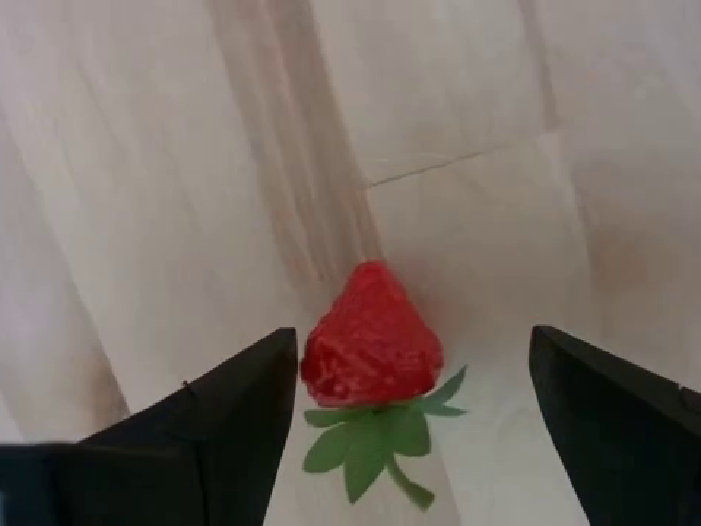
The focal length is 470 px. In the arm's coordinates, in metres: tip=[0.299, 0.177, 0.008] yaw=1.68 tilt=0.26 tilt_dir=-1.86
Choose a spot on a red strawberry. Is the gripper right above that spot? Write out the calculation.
Red strawberry: at (371, 354)
Where the gripper would land: (413, 345)
Offset right in the picture ≈ -0.007 m
Offset up in the picture ≈ 0.003 m
Picture right, in the arm's axes = (cos(yaw), sin(yaw)) = (cos(1.68), sin(1.68)) = (-0.109, 0.994)
Picture up, in the arm's axes = (-sin(yaw), cos(yaw)) = (-0.994, -0.109)
Move = offset right · picture right + offset up · picture up = -0.007 · (-0.109, 0.994) + 0.003 · (-0.994, -0.109) = (-0.002, -0.007) m
New position = tip + move = (0.299, 0.177) + (-0.002, -0.007) = (0.297, 0.170) m
Distance to move = √((-0.002)² + (-0.007)²) = 0.007 m
Lined up (within 0.02 m)? 0.007 < 0.02, so yes
